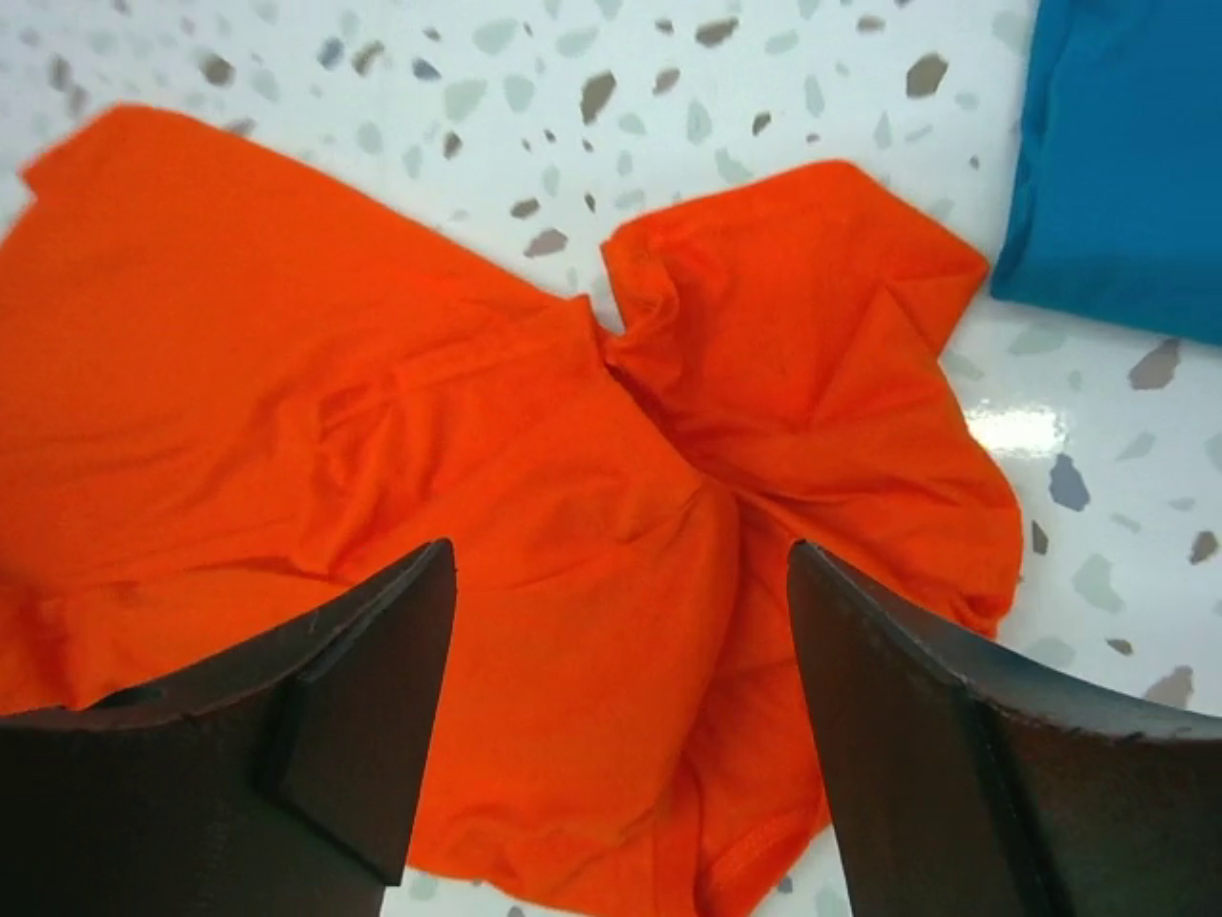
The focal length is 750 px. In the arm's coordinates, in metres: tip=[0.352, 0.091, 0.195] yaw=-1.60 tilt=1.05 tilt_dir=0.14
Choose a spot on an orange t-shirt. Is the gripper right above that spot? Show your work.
Orange t-shirt: at (270, 386)
Where the gripper would land: (725, 571)
Offset right in the picture ~ -0.226 m
Offset up in the picture ~ 0.090 m
Picture right, in the arm's axes = (cos(yaw), sin(yaw)) = (cos(-1.60), sin(-1.60)) = (-0.029, -1.000)
Picture up, in the arm's axes = (-sin(yaw), cos(yaw)) = (1.000, -0.029)
Move = offset right * picture right + offset up * picture up = -0.226 * (-0.029, -1.000) + 0.090 * (1.000, -0.029) = (0.097, 0.223) m
Target = tip + move = (0.352, 0.091) + (0.097, 0.223) = (0.449, 0.314) m
Length of the move = sqrt(0.097**2 + 0.223**2) = 0.243 m
Lined up (within 0.02 m)? 0.243 >= 0.02, so no
